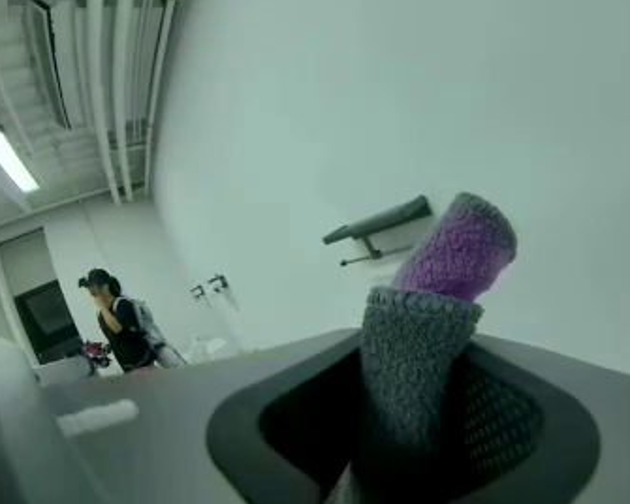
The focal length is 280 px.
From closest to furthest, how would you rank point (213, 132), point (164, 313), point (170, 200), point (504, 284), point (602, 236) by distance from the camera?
point (602, 236)
point (504, 284)
point (213, 132)
point (170, 200)
point (164, 313)

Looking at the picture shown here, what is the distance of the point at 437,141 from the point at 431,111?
62 millimetres

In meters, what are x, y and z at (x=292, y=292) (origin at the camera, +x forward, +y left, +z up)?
(1.314, 0.101, -0.177)

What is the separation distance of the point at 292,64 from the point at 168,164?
2.01m

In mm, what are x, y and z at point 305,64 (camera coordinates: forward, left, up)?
(693, 52, 502)

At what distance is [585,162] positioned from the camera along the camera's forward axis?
11.49 inches

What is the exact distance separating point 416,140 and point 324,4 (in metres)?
0.43

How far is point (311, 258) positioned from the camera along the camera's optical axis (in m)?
1.06

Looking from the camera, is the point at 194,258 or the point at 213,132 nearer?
the point at 213,132

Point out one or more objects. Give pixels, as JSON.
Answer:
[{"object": "cloth", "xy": [448, 267]}]

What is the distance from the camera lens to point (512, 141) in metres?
0.38

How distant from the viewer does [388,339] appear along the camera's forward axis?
8.4 cm

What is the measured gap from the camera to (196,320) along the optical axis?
394.3 centimetres

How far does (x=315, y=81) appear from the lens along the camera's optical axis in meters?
0.69

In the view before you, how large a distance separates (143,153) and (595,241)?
12.540 ft

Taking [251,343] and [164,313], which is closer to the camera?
[251,343]

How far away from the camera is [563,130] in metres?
0.30

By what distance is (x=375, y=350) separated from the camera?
8.8cm
